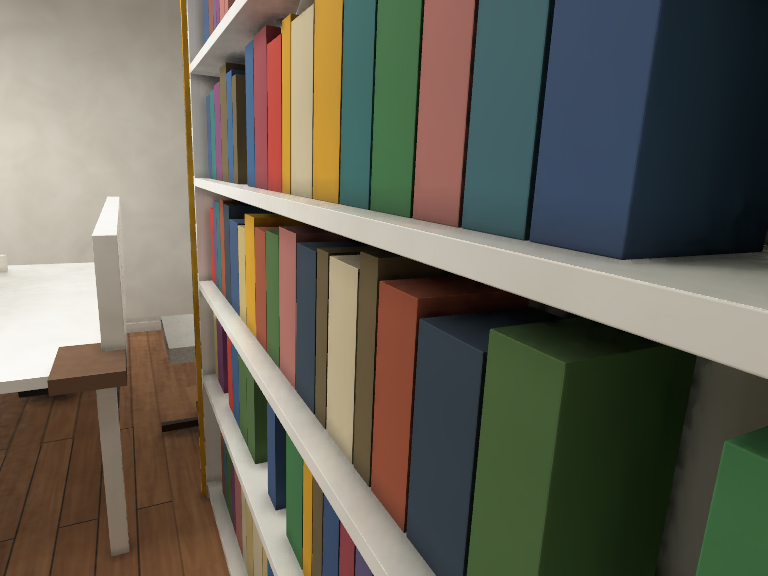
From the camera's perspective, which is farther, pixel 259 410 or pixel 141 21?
pixel 141 21

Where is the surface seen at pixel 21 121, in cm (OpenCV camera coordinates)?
(-266.3, -122.3, 368.1)

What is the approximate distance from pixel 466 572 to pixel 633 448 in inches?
8.76

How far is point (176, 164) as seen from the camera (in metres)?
4.210

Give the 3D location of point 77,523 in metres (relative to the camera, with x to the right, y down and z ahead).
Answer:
(-1.236, 0.950, 2.021)

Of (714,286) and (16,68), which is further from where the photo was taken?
(16,68)

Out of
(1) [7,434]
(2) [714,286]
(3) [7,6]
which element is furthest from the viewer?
(3) [7,6]

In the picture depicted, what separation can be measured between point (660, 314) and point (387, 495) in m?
0.517

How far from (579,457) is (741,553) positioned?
0.467 feet

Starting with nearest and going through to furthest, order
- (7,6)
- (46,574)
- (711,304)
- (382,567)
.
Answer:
(711,304)
(382,567)
(46,574)
(7,6)

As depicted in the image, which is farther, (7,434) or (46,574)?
(7,434)

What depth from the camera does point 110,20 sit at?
3790 millimetres

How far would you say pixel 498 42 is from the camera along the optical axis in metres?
0.425

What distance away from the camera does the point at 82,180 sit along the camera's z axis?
3.933 metres

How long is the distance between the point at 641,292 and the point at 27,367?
1911mm

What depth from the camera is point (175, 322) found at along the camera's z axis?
275.4 cm

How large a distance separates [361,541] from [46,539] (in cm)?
192.2

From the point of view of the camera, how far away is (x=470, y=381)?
49.2 cm

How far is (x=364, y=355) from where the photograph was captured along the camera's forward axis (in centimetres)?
71.6

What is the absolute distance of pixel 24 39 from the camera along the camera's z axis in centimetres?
358.8

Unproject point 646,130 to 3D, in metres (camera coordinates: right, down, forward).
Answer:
(0.165, -0.099, 0.315)

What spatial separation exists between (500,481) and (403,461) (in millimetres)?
193

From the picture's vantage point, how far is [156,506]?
7.026ft
